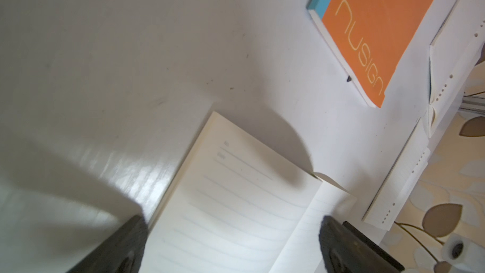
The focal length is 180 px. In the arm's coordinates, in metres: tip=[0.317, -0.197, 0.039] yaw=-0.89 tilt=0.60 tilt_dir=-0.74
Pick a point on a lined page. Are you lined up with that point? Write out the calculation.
Lined page: at (241, 198)
Spot straight below the gripper: (212, 195)
Offset right in the image ≈ 0.021 m
Offset up in the image ≈ -0.012 m
Image right, in the arm's axes = (cos(yaw), sin(yaw)) = (cos(-0.89), sin(-0.89)) = (0.629, -0.777)
Image up, in the arm's axes = (-sin(yaw), cos(yaw)) = (0.777, 0.629)
Move = offset right · image right + offset up · image up = 0.021 · (0.629, -0.777) + (-0.012) · (0.777, 0.629) = (0.004, -0.024) m
Goal = tip + move = (0.317, -0.197) + (0.004, -0.024) = (0.321, -0.221) m
Length of the move = √(0.004² + (-0.024)²) = 0.024 m
Lined up (within 0.02 m)? 0.024 ≥ 0.02, so no
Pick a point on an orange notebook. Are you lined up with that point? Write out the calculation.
Orange notebook: at (370, 3)
Spot straight below the gripper: (212, 195)
Offset right in the image ≈ 0.138 m
Offset up in the image ≈ 0.111 m
Image right, in the arm's axes = (cos(yaw), sin(yaw)) = (cos(-0.89), sin(-0.89)) = (0.629, -0.777)
Image up, in the arm's axes = (-sin(yaw), cos(yaw)) = (0.777, 0.629)
Move = offset right · image right + offset up · image up = 0.138 · (0.629, -0.777) + 0.111 · (0.777, 0.629) = (0.173, -0.037) m
Goal = tip + move = (0.317, -0.197) + (0.173, -0.037) = (0.490, -0.234) m
Length of the move = √(0.173² + (-0.037)²) = 0.177 m
Lined up (within 0.02 m)? 0.177 ≥ 0.02, so no
